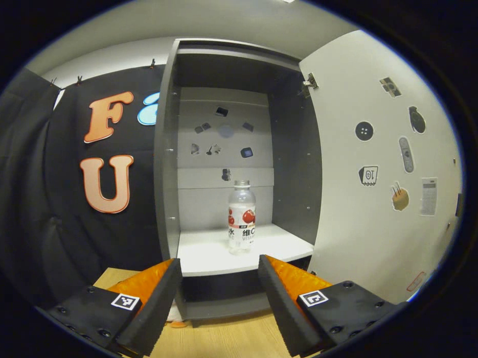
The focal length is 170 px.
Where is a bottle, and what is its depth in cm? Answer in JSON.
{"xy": [241, 217], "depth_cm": 35.9}
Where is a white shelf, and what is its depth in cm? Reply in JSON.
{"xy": [207, 253], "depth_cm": 39.0}
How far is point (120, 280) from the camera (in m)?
0.60
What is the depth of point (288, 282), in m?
0.09
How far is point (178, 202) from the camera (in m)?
0.56
